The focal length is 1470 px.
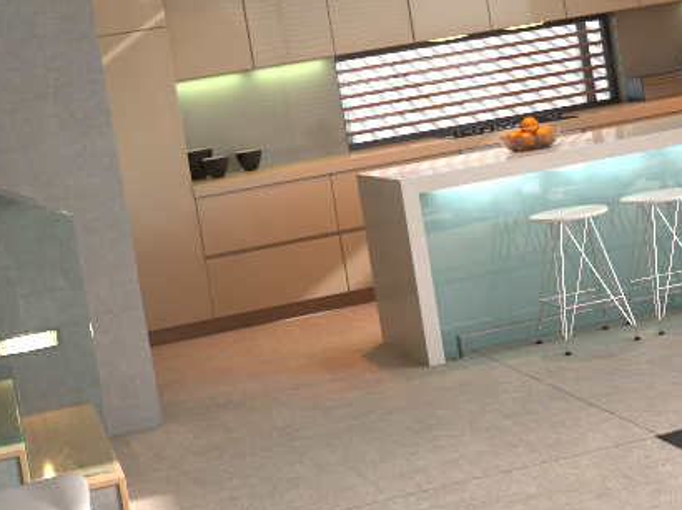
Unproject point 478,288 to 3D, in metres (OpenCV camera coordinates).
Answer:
(0.67, 0.16, 7.24)

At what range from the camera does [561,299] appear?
7.35 meters

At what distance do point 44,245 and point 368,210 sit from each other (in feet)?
8.69

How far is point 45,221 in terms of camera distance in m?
5.22

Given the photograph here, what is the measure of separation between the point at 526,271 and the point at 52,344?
2.82 m

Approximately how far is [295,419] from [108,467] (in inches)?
49.2

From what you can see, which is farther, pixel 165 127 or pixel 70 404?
pixel 165 127

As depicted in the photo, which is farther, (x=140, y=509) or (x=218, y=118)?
(x=218, y=118)

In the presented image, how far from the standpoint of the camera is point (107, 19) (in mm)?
8514

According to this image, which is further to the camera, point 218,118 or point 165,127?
point 218,118

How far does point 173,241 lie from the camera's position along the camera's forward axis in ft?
28.6

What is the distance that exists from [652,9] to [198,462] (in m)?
5.50

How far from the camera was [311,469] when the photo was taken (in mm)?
5614

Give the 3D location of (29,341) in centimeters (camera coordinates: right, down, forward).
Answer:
(-111, 30, 524)

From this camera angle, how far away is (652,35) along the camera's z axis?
396 inches

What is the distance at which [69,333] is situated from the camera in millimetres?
5275

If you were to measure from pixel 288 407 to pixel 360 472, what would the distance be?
4.07 feet

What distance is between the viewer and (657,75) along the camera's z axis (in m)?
9.83

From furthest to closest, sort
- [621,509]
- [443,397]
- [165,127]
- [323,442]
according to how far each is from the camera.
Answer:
[165,127], [443,397], [323,442], [621,509]

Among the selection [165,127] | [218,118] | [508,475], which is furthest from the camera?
[218,118]

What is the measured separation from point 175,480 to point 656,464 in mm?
1861

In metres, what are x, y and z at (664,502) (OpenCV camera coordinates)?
(0.99, 0.76, 4.61)

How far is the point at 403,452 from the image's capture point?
18.5 ft
